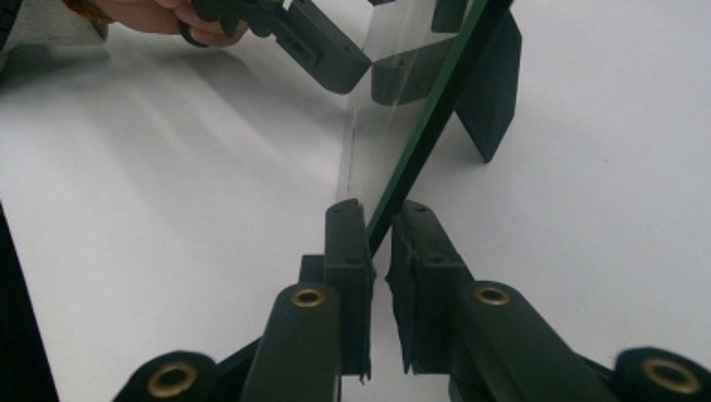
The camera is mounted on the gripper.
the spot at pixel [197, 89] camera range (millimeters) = 250
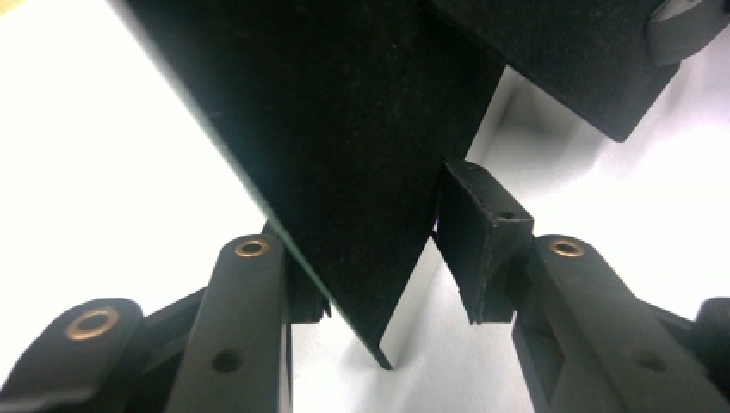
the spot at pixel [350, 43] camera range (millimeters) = 61
